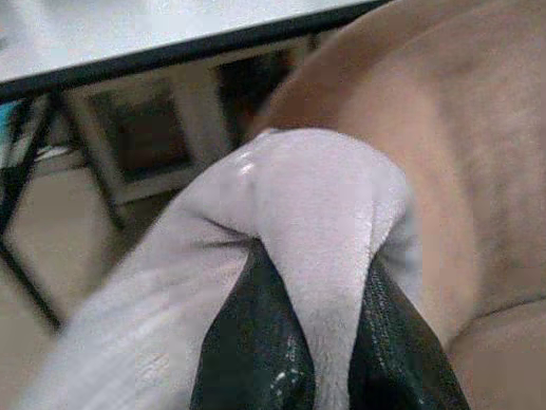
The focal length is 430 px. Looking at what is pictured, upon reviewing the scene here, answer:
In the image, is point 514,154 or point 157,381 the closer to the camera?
point 157,381

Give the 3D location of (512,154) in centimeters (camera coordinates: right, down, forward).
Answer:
(24.8, -5.2, 44.3)

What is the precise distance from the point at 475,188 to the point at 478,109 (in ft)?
0.264

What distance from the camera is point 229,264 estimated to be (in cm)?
10.6

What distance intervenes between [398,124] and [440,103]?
6.4 cm

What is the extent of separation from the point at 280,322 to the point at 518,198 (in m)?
0.472

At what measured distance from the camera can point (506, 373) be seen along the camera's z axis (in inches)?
18.79

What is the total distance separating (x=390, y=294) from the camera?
0.213ft

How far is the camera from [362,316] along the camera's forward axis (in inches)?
2.45

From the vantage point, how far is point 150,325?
0.107 meters

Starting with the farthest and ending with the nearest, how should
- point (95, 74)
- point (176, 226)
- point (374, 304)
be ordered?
point (95, 74) > point (176, 226) > point (374, 304)

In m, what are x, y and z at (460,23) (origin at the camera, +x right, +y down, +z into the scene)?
(0.194, -0.187, 0.440)

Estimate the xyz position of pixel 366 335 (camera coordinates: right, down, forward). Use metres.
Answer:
(0.013, 0.018, 0.060)

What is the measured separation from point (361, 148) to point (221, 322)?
0.168ft

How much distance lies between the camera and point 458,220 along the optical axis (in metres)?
0.434

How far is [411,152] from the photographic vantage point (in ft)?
1.296

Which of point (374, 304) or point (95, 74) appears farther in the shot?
point (95, 74)

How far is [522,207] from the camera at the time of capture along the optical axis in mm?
458

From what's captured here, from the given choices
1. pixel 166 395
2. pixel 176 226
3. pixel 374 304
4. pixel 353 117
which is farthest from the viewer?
pixel 353 117

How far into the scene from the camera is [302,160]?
0.088 meters

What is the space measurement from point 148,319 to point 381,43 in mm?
397

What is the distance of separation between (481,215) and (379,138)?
0.160m
